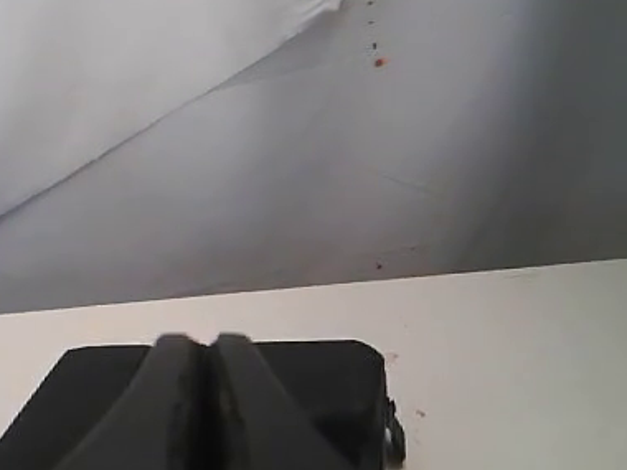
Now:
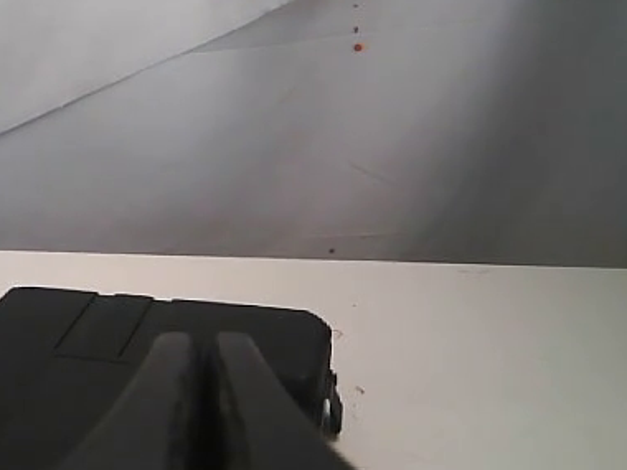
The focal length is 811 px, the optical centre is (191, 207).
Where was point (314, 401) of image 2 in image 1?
[372, 430]
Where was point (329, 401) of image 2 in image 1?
[389, 430]
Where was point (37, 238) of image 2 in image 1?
[88, 289]
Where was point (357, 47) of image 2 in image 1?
[378, 62]
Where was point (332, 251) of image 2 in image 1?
[380, 267]
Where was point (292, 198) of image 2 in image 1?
[333, 219]
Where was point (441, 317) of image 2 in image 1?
[494, 327]
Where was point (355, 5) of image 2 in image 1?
[369, 24]
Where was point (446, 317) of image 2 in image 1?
[499, 327]
